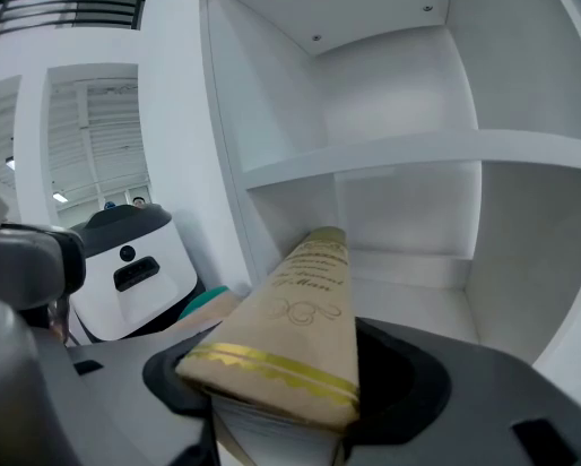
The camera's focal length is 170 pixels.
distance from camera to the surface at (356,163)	0.09m
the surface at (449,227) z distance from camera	0.24m
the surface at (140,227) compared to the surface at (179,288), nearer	the surface at (140,227)
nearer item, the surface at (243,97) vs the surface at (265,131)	the surface at (243,97)
